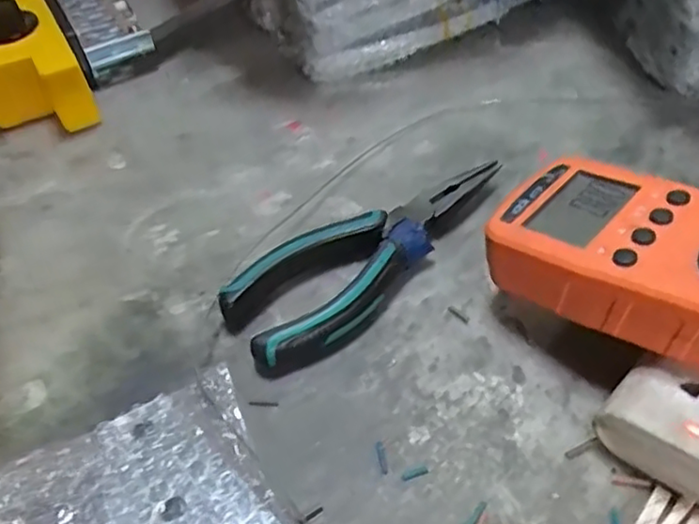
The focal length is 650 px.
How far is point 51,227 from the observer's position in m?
0.349

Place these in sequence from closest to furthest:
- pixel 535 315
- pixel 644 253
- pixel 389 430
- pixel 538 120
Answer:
pixel 644 253 → pixel 389 430 → pixel 535 315 → pixel 538 120

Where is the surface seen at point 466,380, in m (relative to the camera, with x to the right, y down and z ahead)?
(0.050, 0.050, 0.274)

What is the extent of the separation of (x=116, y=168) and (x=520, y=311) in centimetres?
24.0

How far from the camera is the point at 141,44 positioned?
44.0cm

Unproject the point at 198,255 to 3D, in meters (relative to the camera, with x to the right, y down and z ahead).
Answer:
(-0.076, -0.003, 0.327)

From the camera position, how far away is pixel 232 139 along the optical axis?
0.380 m

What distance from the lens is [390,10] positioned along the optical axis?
39.9 cm

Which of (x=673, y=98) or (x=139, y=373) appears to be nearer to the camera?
(x=139, y=373)

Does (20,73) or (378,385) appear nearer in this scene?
(378,385)

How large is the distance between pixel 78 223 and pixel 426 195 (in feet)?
0.614

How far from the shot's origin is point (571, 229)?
10.30 inches

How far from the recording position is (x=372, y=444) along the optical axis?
25.8 centimetres

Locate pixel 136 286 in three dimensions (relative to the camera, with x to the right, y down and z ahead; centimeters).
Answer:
(-10.4, 1.2, 31.5)

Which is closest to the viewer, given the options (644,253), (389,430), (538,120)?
(644,253)

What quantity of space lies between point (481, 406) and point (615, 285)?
0.073 m

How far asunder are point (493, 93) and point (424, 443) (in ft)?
0.778

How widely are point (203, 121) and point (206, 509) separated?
24.4 centimetres

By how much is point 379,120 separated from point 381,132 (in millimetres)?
12

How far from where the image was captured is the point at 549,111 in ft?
1.267

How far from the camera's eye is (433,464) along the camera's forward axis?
0.250 metres

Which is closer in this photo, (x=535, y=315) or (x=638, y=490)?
(x=638, y=490)

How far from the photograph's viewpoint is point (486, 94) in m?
0.401
